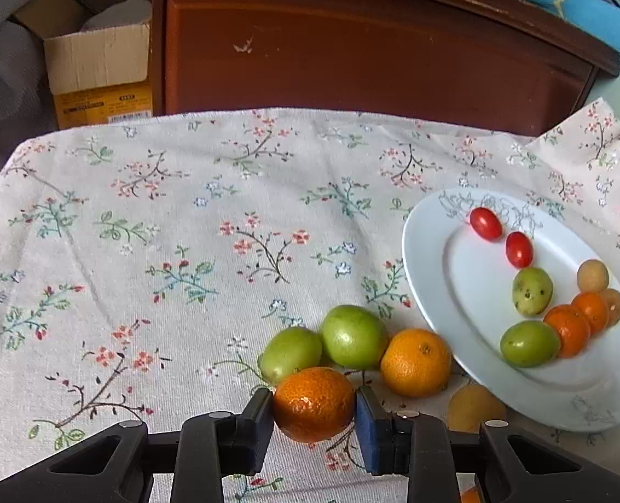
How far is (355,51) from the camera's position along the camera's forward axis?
1.047 ft

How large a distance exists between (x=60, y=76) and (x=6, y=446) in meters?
0.401

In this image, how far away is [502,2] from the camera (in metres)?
0.278

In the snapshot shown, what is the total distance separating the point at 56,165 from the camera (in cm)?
26.9

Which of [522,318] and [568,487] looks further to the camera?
[522,318]

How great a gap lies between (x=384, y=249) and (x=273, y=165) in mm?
107

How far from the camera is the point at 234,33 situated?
0.289 m

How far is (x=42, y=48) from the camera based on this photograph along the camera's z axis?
0.352 metres

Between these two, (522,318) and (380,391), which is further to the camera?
(522,318)

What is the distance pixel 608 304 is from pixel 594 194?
8.13 inches

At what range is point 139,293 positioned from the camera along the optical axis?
0.678ft

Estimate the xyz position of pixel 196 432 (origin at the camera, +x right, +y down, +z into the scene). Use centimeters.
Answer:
(-2.7, 4.3, 8.8)

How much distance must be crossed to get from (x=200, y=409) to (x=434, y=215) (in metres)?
0.197

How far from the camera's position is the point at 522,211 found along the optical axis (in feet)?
1.010

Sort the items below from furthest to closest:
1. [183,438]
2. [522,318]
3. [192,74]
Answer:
[192,74], [522,318], [183,438]

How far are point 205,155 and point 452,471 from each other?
281 mm

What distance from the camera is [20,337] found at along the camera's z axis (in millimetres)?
171

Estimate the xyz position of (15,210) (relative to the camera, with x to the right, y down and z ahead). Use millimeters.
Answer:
(-204, -35, 230)

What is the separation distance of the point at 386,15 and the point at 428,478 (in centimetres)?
33.5

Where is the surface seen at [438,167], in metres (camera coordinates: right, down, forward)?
(0.108, -0.073, 0.332)

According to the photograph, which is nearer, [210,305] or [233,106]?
[210,305]

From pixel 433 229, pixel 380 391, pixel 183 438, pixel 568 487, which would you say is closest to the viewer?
pixel 568 487

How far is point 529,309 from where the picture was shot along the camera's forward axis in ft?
0.732
